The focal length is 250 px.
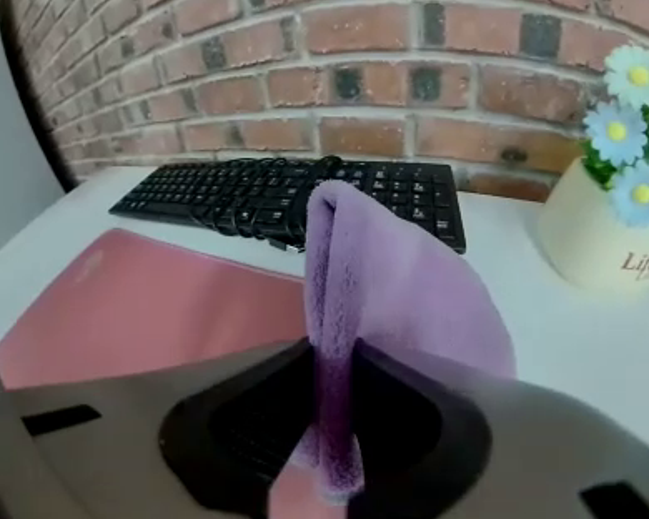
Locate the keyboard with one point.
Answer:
(283, 197)

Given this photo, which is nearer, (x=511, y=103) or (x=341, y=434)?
(x=341, y=434)

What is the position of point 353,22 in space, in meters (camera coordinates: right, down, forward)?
(0.028, -0.231, 0.179)

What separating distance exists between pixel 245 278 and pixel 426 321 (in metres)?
0.145

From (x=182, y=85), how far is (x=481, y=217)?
432 millimetres

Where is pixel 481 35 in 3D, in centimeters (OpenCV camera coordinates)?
(14.8, -20.1, 15.1)

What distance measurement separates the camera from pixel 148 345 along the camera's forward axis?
0.168 meters

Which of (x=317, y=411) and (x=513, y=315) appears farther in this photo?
(x=513, y=315)

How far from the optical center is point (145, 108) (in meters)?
0.339

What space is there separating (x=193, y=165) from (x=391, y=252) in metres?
0.349

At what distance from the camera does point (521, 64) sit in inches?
6.08

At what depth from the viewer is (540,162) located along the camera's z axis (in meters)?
0.215

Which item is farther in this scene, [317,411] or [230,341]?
[230,341]

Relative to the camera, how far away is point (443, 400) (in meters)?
0.060

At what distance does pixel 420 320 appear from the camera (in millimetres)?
111

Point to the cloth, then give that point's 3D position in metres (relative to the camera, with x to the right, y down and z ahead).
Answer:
[375,281], at (0.021, 0.010, 0.105)

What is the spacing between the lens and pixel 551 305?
14.8 cm

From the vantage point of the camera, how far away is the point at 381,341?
0.103 metres

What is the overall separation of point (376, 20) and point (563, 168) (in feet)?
0.869
